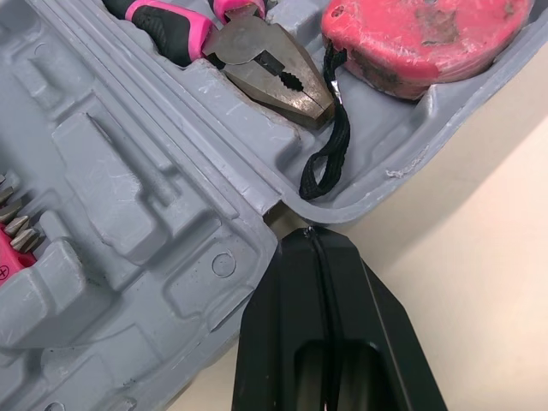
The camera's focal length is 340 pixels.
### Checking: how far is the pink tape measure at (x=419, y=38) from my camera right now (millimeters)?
105 millimeters

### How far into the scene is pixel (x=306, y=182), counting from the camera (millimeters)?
101 millimeters

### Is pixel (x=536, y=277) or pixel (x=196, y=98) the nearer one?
pixel (x=536, y=277)

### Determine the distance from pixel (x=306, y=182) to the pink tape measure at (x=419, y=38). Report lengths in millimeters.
59 millimeters

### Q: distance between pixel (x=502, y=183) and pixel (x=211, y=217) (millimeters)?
96 millimeters

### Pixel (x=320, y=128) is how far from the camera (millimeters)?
114 millimeters

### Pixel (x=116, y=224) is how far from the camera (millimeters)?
109 millimeters

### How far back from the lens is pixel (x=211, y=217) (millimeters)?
112 millimeters

